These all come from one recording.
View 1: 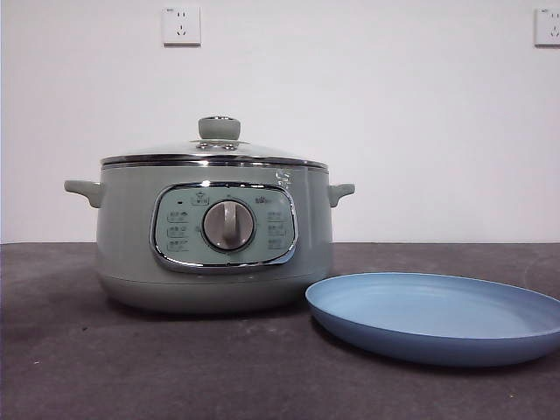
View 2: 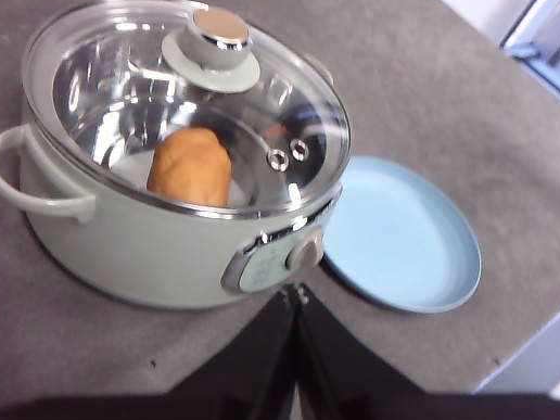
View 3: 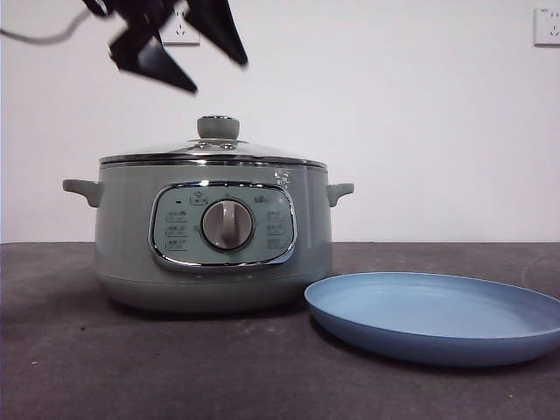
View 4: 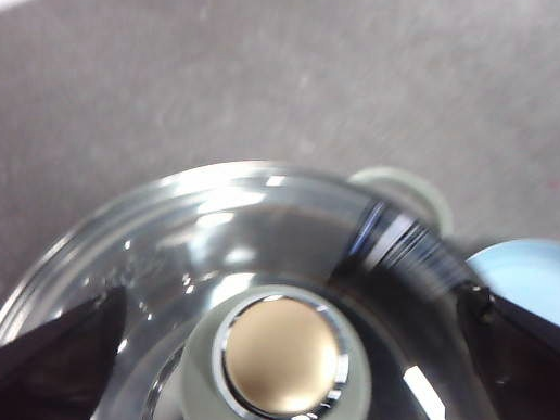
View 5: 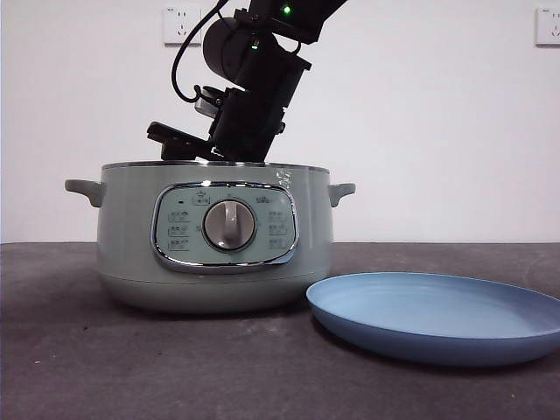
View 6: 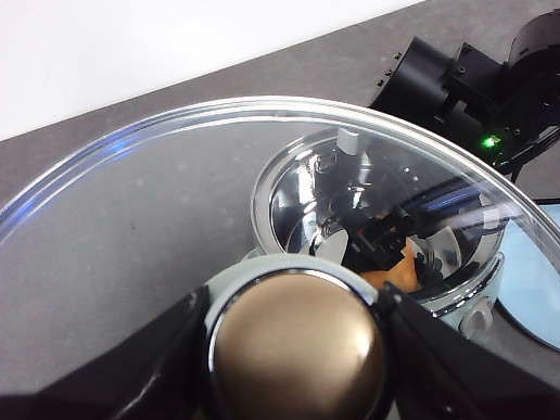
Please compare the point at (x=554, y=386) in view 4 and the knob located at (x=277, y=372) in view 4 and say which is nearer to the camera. the point at (x=554, y=386) in view 4
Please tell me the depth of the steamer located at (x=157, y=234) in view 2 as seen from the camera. 30.8 cm
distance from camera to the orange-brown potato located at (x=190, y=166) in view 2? 36.6 cm
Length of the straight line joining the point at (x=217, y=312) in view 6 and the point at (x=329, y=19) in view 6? 90.5 cm
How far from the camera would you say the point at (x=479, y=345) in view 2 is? 47.7 cm
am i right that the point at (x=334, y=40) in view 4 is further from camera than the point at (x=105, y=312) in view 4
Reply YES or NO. YES
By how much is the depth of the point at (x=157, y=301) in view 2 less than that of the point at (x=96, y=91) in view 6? 46.3 cm
